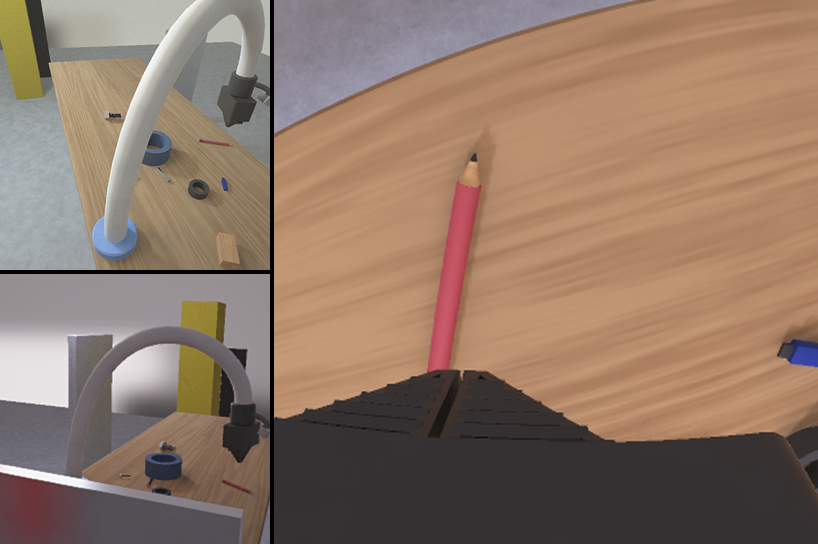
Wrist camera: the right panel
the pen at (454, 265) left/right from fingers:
left by 1.3cm
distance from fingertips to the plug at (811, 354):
17.7cm
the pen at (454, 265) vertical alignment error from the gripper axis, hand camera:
up by 0.1cm
